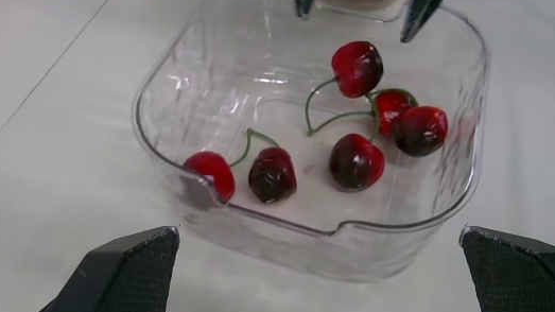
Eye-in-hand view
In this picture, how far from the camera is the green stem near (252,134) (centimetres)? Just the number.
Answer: 26.9
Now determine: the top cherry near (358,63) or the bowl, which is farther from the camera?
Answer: bowl
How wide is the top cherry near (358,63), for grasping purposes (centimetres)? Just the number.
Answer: 2.8
